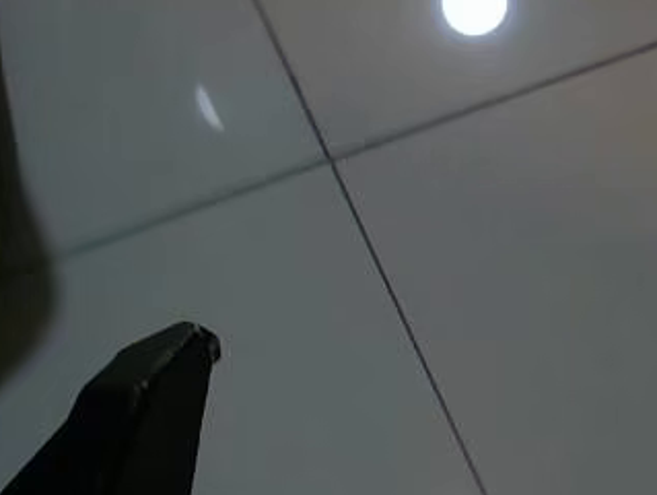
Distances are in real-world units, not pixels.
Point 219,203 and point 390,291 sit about 159 mm from each other.
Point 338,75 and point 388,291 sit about 185 mm from each other.
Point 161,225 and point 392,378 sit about 238 mm from each other.
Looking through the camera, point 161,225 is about 723 mm away.
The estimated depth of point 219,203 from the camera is 702 mm.
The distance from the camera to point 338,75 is 635 mm.
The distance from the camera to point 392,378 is 740 mm.
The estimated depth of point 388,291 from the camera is 702 mm.
